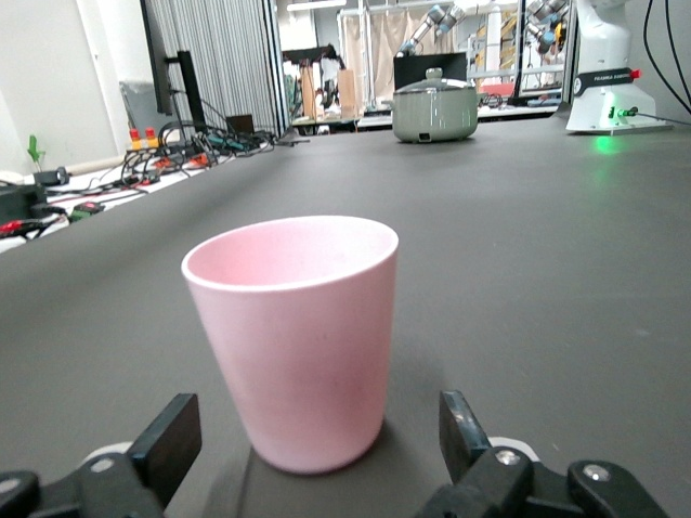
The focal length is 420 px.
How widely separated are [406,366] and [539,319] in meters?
0.091

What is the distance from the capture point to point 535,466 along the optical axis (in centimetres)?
10.8

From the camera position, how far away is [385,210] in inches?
20.31

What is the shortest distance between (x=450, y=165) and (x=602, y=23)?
1.933 ft

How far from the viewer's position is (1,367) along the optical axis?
24.8 cm

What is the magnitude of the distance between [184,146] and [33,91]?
1.857 metres

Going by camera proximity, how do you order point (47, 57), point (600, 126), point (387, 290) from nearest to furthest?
1. point (387, 290)
2. point (600, 126)
3. point (47, 57)

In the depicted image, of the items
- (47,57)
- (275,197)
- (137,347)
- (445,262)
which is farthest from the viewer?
(47,57)

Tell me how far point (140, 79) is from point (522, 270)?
2920mm

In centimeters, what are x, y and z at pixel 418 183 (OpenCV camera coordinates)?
(11.5, -11.8, 66.0)

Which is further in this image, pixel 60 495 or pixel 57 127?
pixel 57 127

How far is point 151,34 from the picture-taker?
1.191 metres

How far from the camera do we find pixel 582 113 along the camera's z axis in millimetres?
1054

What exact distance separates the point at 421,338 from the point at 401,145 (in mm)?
1027

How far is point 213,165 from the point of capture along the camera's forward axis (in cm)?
119.3

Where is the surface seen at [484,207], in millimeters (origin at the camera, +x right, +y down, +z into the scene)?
(163, -60, 492)

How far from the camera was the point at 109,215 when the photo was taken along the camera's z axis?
0.638 m

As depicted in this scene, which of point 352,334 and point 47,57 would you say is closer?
point 352,334

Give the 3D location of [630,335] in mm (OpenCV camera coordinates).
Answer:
(153, 41, 221)

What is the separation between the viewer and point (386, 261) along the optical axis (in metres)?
0.131

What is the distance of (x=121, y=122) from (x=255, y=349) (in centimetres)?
283.7

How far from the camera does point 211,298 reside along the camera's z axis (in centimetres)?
12.8

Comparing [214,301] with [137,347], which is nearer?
[214,301]
